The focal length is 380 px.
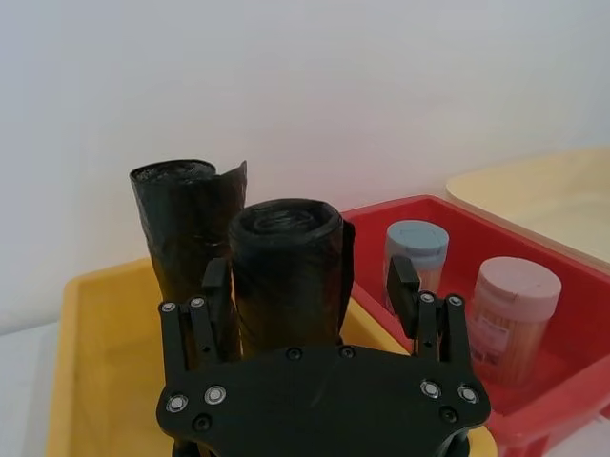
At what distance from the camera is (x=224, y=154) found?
0.35 metres

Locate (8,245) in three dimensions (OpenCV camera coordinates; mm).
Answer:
(-243, 10, 304)

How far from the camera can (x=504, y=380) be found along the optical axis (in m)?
0.26

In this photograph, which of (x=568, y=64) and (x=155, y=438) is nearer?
(x=155, y=438)

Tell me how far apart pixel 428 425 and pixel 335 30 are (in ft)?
1.16

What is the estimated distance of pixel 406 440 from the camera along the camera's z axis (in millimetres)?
88

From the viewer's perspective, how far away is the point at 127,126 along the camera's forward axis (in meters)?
0.31

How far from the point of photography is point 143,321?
1.025ft

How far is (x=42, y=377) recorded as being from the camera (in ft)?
0.94

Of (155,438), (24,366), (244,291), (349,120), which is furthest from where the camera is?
(349,120)

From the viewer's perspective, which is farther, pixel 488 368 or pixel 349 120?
pixel 349 120

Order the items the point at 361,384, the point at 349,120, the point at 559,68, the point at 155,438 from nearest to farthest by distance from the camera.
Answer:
1. the point at 361,384
2. the point at 155,438
3. the point at 349,120
4. the point at 559,68

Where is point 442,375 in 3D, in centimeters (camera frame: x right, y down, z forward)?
(3.9, 4.0, 10.5)

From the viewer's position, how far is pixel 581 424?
24.0 cm

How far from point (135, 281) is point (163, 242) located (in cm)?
11.0

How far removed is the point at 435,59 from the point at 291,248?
0.38 m

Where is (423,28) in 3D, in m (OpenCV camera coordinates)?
(0.126, -0.218, 0.397)

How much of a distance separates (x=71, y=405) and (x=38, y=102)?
0.22 metres

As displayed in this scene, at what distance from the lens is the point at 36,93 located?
272 mm

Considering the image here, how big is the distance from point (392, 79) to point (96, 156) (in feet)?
0.98

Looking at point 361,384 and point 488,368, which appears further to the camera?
point 488,368

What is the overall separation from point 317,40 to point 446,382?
33.2cm

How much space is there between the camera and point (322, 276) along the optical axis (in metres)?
0.15
